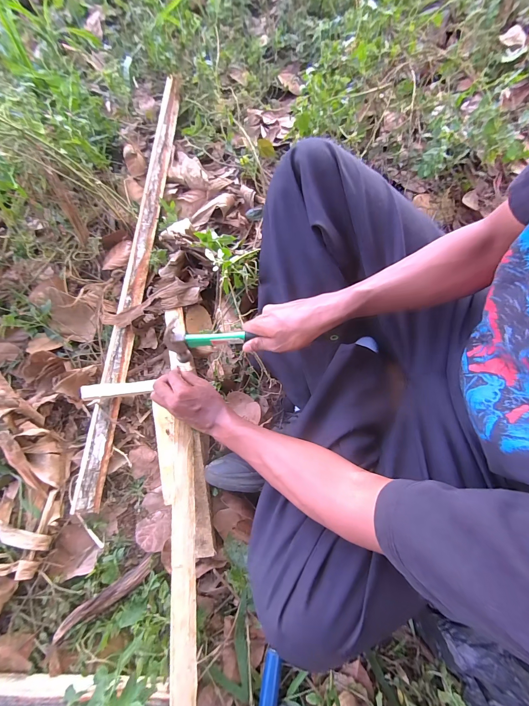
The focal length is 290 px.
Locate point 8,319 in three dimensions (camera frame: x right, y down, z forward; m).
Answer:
(-0.477, -0.059, 0.528)

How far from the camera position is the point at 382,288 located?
1.172 feet

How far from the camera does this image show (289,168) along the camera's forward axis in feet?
1.404

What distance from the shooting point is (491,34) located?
0.839m

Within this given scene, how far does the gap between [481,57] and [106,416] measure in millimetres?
1329

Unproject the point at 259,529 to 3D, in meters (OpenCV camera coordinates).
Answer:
(-0.007, 0.232, 0.361)

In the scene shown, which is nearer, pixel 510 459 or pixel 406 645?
pixel 510 459

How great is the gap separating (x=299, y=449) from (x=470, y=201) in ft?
2.607

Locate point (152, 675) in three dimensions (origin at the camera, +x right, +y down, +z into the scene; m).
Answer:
(-0.163, 0.471, 0.389)

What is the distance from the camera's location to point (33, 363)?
0.534 metres

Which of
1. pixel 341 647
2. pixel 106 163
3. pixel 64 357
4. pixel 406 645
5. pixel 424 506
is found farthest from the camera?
pixel 106 163

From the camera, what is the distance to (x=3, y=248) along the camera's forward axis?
0.641 m

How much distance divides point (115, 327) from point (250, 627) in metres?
0.558

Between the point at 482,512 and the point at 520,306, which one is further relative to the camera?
the point at 520,306

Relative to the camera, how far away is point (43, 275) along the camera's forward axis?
2.024 ft

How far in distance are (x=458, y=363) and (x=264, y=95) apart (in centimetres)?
88.0

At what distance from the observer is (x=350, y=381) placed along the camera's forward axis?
0.472 metres

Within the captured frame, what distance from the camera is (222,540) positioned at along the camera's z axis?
46.1 centimetres

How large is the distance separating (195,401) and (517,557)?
1.241 ft

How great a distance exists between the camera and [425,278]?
1.161ft

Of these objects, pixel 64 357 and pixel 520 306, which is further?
pixel 64 357

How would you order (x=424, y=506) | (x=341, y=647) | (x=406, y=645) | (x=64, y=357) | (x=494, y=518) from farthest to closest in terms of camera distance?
(x=64, y=357)
(x=406, y=645)
(x=341, y=647)
(x=424, y=506)
(x=494, y=518)

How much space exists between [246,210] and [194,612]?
753 millimetres
